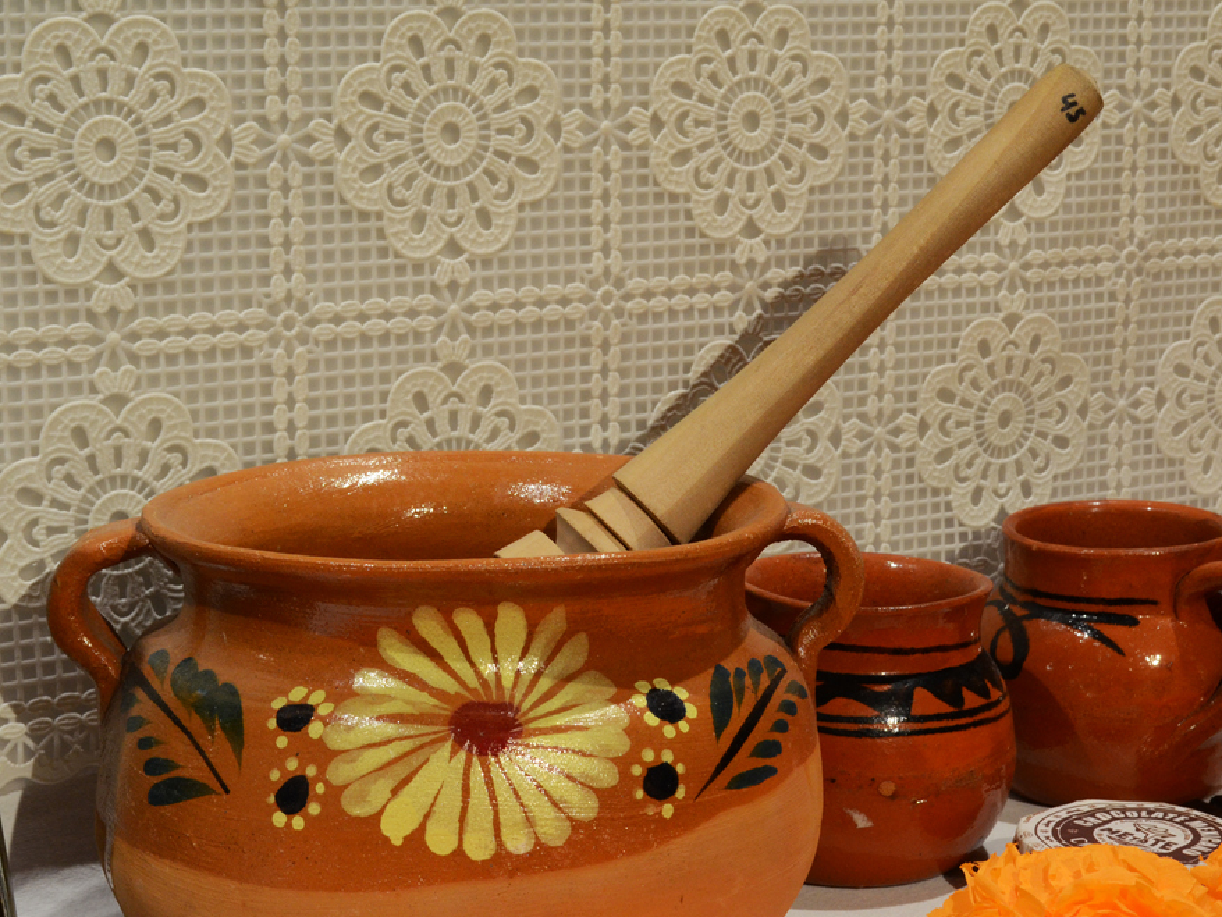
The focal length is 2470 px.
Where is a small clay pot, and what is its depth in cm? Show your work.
Position in the image: (898, 718)
Edges: (874, 554), (927, 875)
Size in pixels = √((927 - 874)² + (875 - 554)²) = 325 px
Real size ≈ 10.4 cm
Depth = focal length × real size / size in pixels = 2470 × 10.4 / 325 = 79.0 cm
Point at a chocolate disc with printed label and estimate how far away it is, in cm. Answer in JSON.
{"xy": [1126, 828], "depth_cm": 80.9}
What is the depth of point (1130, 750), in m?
0.84
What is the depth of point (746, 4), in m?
0.83
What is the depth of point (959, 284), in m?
0.90
